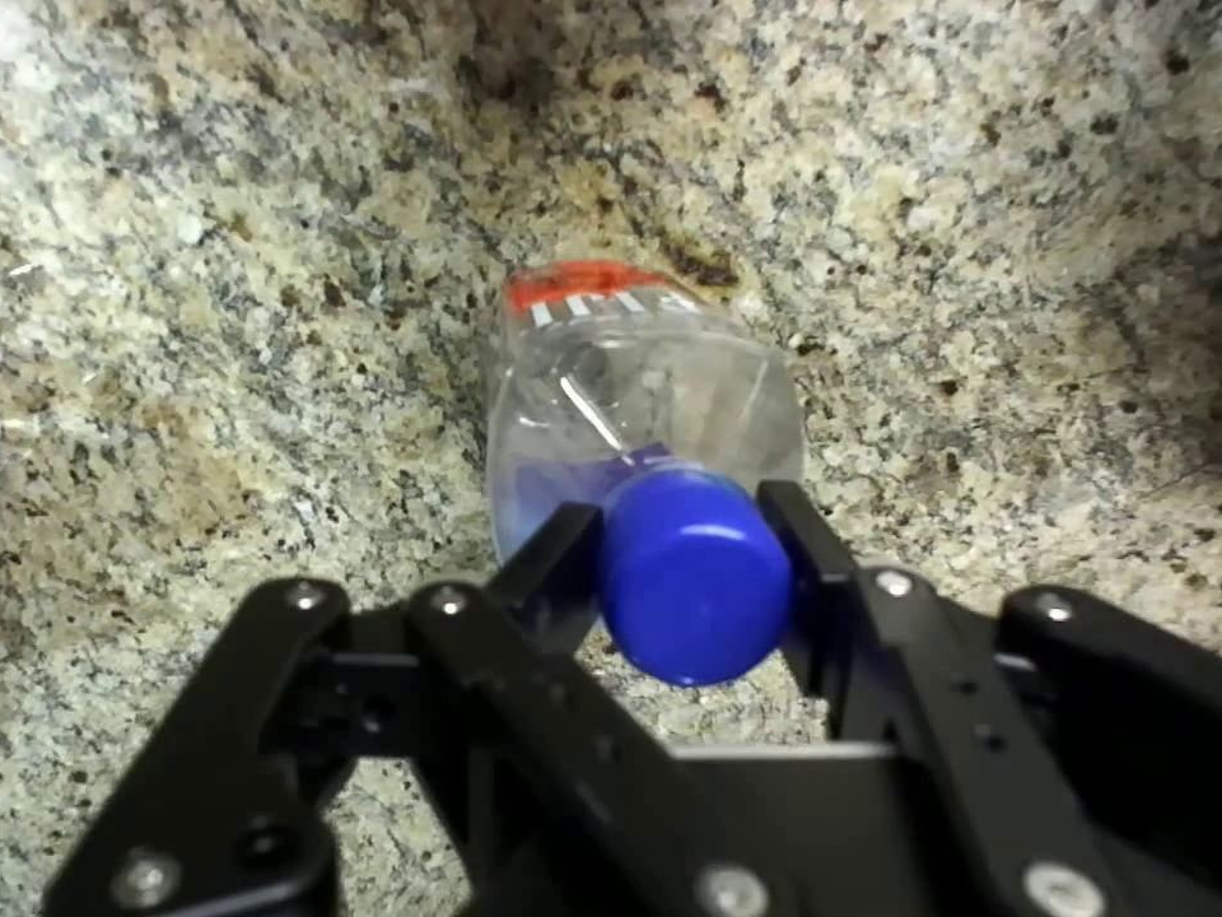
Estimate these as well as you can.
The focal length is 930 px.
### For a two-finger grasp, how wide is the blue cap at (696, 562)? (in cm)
The blue cap at (696, 562): about 3 cm.

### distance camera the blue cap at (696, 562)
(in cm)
It's about 14 cm away.

